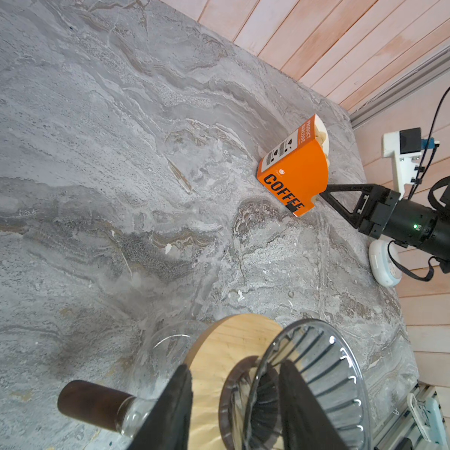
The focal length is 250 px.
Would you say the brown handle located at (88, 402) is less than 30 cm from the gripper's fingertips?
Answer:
yes
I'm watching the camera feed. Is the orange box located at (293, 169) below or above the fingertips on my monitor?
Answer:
above
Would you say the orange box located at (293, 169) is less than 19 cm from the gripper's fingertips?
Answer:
no
